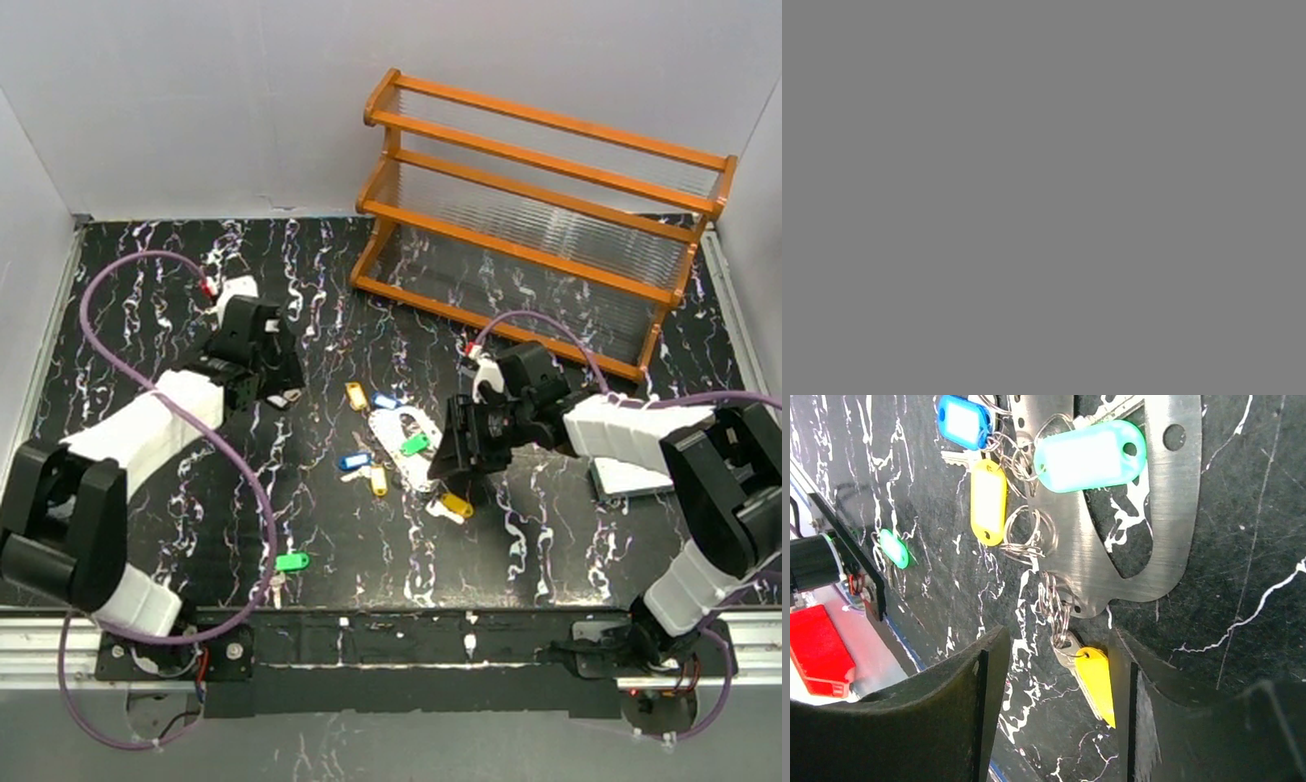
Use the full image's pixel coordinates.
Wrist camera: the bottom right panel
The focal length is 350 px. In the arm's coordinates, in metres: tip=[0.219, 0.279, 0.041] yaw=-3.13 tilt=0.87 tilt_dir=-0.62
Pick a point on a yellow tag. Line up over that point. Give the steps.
Yellow tag: at (987, 500)
Going straight down, the gripper lands at: (1095, 613)
Offset right in the image ~ -0.071 m
Offset up in the image ~ 0.046 m
Image right, in the arm's axes = (cos(yaw), sin(yaw)) = (cos(-3.13), sin(-3.13)) = (-1.000, -0.012)
Image up, in the arm's axes = (-sin(yaw), cos(yaw)) = (0.012, -1.000)
Move = offset right * image right + offset up * image up = -0.071 * (-1.000, -0.012) + 0.046 * (0.012, -1.000) = (0.072, -0.045) m
Goal = tip + move = (0.219, 0.279) + (0.072, -0.045) = (0.291, 0.234) m
Length of the move = sqrt(0.072**2 + (-0.045)**2) = 0.085 m
Lined up before the move (within 0.02 m)? 0.085 >= 0.02, so no
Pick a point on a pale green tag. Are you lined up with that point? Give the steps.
Pale green tag: at (1090, 455)
Going straight down, the gripper lands at: (1095, 613)
Offset right in the image ~ 0.003 m
Offset up in the image ~ 0.070 m
Image right, in the arm's axes = (cos(yaw), sin(yaw)) = (cos(-3.13), sin(-3.13)) = (-1.000, -0.012)
Image up, in the arm's axes = (-sin(yaw), cos(yaw)) = (0.012, -1.000)
Move = offset right * image right + offset up * image up = 0.003 * (-1.000, -0.012) + 0.070 * (0.012, -1.000) = (-0.002, -0.070) m
Goal = tip + move = (0.219, 0.279) + (-0.002, -0.070) = (0.217, 0.209) m
Length of the move = sqrt((-0.002)**2 + (-0.070)**2) = 0.070 m
Lined up (within 0.02 m)? 0.070 >= 0.02, so no
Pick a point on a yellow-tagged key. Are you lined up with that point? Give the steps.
Yellow-tagged key: at (1095, 680)
Going straight down, the gripper lands at: (1095, 613)
Offset right in the image ~ 0.004 m
Offset up in the image ~ -0.035 m
Image right, in the arm's axes = (cos(yaw), sin(yaw)) = (cos(-3.13), sin(-3.13)) = (-1.000, -0.012)
Image up, in the arm's axes = (-sin(yaw), cos(yaw)) = (0.012, -1.000)
Move = offset right * image right + offset up * image up = 0.004 * (-1.000, -0.012) + (-0.035) * (0.012, -1.000) = (-0.004, 0.035) m
Goal = tip + move = (0.219, 0.279) + (-0.004, 0.035) = (0.215, 0.314) m
Length of the move = sqrt((-0.004)**2 + 0.035**2) = 0.035 m
Lined up (within 0.02 m)? 0.035 >= 0.02, so no
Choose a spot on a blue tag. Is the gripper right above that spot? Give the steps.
Blue tag: at (962, 422)
Going straight down, the gripper lands at: (1095, 613)
Offset right in the image ~ -0.087 m
Offset up in the image ~ 0.085 m
Image right, in the arm's axes = (cos(yaw), sin(yaw)) = (cos(-3.13), sin(-3.13)) = (-1.000, -0.012)
Image up, in the arm's axes = (-sin(yaw), cos(yaw)) = (0.012, -1.000)
Move = offset right * image right + offset up * image up = -0.087 * (-1.000, -0.012) + 0.085 * (0.012, -1.000) = (0.088, -0.084) m
Goal = tip + move = (0.219, 0.279) + (0.088, -0.084) = (0.307, 0.195) m
Length of the move = sqrt(0.088**2 + (-0.084)**2) = 0.122 m
Lined up (within 0.02 m)? 0.122 >= 0.02, so no
